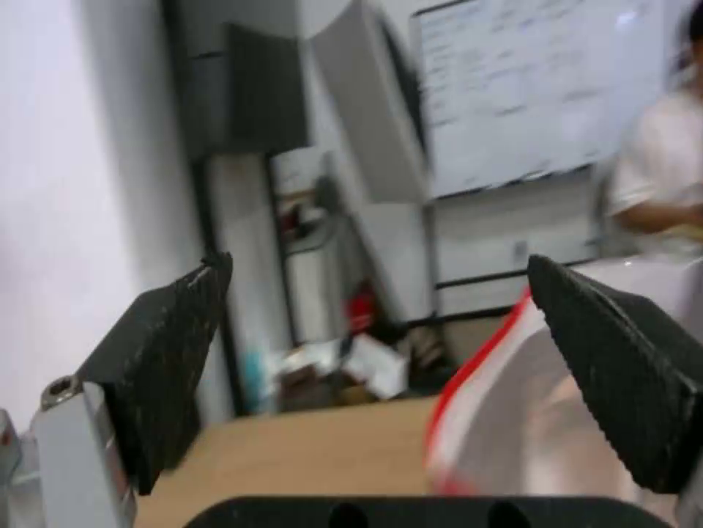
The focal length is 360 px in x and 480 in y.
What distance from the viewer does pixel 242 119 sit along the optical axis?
35.25 inches

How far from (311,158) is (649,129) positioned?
2158 millimetres

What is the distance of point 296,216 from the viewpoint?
2057 millimetres

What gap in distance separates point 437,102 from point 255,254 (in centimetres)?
187.5

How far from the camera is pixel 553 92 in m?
2.474

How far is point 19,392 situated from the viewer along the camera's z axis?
795 millimetres

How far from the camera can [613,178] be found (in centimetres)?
153.0

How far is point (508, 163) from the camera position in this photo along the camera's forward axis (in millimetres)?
2579

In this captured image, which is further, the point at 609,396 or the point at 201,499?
the point at 201,499

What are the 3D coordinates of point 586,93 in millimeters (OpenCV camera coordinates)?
(1622, -883, 2458)

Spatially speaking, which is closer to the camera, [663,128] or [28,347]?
[28,347]

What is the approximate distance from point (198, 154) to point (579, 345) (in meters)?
0.812

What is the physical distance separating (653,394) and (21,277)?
101.8cm

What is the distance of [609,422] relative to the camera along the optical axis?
0.283 feet

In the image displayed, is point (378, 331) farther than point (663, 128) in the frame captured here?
Yes

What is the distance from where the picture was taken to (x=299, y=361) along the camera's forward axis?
3.973 ft

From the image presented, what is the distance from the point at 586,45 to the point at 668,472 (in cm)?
299.5

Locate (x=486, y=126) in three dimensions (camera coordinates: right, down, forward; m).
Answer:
(0.960, -0.738, 2.562)

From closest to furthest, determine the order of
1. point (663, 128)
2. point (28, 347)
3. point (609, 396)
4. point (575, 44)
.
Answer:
point (609, 396) → point (28, 347) → point (663, 128) → point (575, 44)

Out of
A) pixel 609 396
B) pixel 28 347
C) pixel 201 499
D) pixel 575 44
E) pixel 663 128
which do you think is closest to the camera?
pixel 609 396

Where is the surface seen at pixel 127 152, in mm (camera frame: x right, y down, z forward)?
(-452, -167, 713)

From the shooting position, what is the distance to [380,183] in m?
1.875

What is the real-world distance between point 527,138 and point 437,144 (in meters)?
0.632
